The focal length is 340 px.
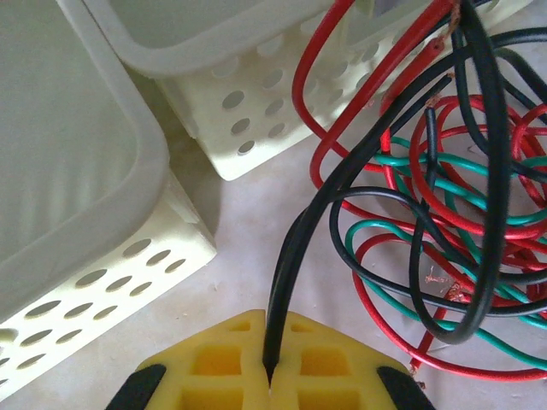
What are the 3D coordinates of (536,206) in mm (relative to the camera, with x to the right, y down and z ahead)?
(111, -1, 137)

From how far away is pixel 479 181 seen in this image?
0.144 metres

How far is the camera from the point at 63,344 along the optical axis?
11.6 cm

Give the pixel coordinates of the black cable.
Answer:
[290,266]

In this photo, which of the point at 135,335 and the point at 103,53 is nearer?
the point at 103,53

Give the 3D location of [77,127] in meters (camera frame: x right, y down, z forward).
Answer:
(-0.101, -0.043, 0.177)

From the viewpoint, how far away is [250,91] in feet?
0.346

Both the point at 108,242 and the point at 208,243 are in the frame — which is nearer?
the point at 108,242

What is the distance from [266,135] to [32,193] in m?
0.121

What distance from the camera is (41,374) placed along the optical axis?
135 mm

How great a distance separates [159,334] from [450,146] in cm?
15.1

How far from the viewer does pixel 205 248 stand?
0.402 feet

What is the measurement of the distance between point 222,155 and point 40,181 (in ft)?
0.335

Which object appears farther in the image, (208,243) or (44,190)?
(44,190)

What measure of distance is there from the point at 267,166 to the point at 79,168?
0.094 meters

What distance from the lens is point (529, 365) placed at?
0.114m

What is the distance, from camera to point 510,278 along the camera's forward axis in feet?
0.328

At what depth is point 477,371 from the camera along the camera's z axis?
0.114m
